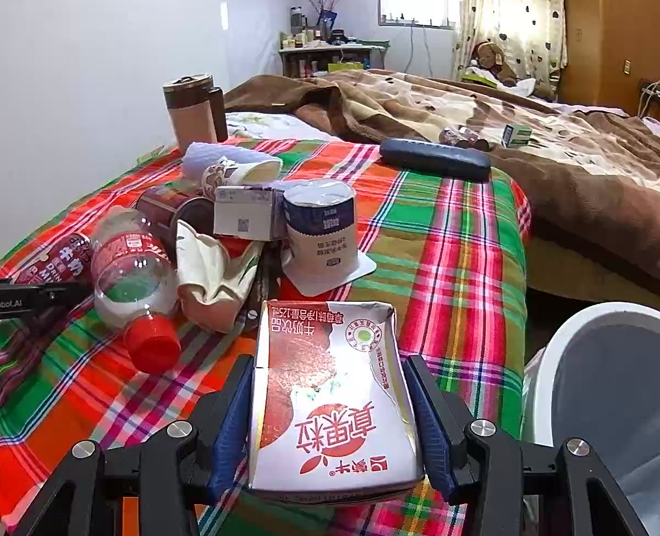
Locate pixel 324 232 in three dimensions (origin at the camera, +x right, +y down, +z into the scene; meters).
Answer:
(-0.003, -0.022, 0.214)

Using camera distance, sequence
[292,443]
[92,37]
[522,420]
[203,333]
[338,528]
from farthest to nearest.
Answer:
[92,37], [203,333], [522,420], [338,528], [292,443]

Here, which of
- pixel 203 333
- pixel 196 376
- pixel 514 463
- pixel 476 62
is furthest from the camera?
pixel 476 62

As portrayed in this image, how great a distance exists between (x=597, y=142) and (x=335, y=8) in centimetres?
227.9

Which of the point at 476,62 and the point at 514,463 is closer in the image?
the point at 514,463

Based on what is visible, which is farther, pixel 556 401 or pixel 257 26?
pixel 257 26

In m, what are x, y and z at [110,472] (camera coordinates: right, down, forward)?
(-0.052, 0.048, 0.057)

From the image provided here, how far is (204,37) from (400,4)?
5.213ft

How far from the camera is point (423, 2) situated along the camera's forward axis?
1979 millimetres

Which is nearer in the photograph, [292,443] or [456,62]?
[292,443]

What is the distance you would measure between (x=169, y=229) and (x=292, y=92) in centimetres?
86.8

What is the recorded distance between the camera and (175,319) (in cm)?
21.5

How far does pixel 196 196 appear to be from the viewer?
0.844 feet

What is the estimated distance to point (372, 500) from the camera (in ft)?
0.281

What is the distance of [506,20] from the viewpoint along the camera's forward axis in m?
1.792

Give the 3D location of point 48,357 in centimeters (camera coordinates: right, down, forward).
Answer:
(-20.6, 6.3, 17.7)

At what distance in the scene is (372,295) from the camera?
226 millimetres

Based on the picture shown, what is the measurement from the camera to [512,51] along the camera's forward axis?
190.3 cm

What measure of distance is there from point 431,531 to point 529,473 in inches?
2.98

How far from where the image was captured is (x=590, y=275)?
0.553m

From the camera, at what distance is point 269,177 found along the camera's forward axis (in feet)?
0.976

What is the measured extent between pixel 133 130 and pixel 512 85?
2384 mm

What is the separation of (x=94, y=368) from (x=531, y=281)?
28.73 inches
